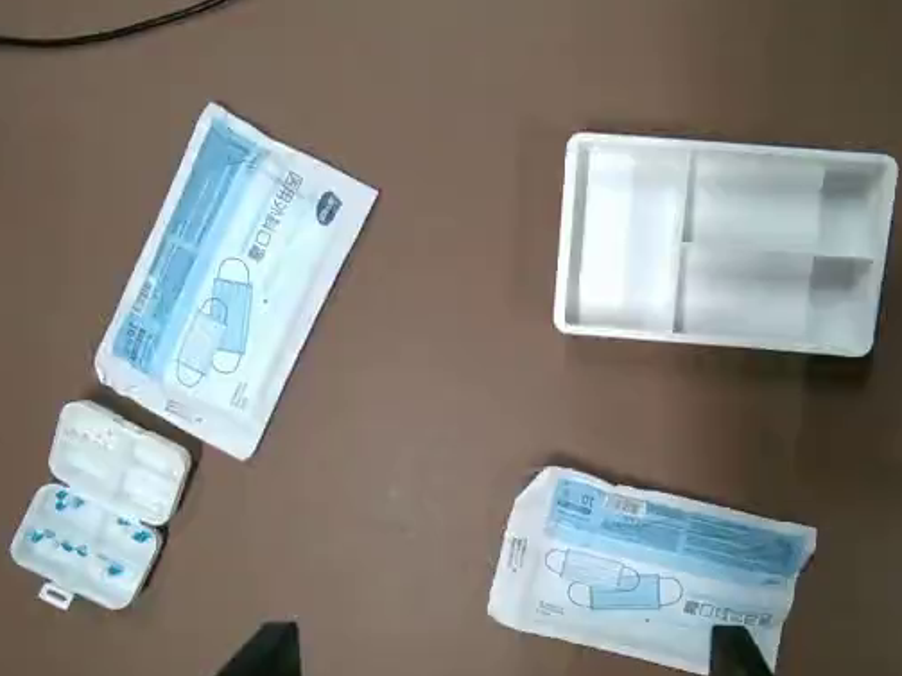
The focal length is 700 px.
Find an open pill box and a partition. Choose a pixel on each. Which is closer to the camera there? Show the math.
Open pill box: pixel (99, 510), depth ≈ 58.7 cm
Partition: pixel (727, 246), depth ≈ 53.3 cm
Comparison: 53.3 < 58.7
Closer: partition
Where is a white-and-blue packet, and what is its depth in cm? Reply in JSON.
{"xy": [239, 275], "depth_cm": 55.3}
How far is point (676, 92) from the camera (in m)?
0.522
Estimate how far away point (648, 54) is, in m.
0.519
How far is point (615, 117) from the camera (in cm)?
52.7
